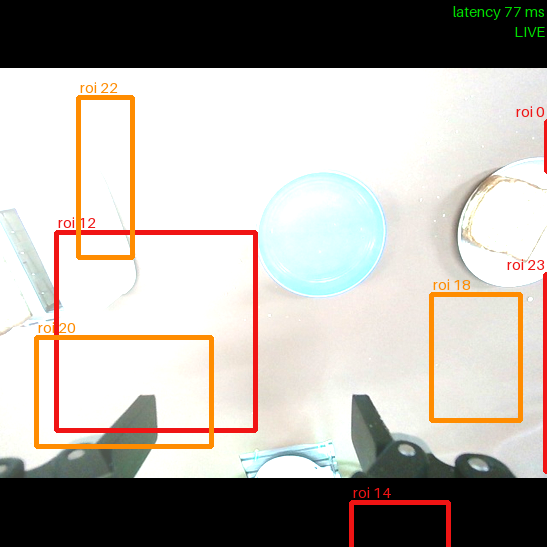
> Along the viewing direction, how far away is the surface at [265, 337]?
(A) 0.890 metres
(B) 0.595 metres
B
